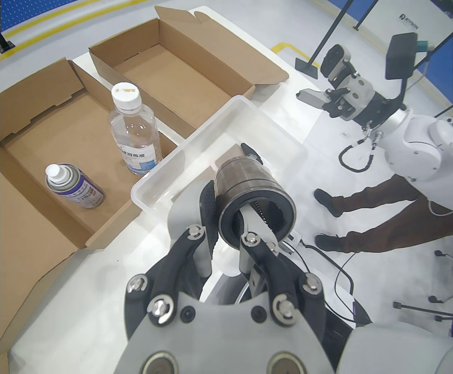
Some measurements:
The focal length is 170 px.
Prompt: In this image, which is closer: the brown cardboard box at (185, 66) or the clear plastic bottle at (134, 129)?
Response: the clear plastic bottle

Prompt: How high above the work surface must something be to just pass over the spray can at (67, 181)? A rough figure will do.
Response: approximately 12 centimetres

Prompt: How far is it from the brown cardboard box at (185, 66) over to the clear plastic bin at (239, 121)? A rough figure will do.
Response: approximately 25 centimetres

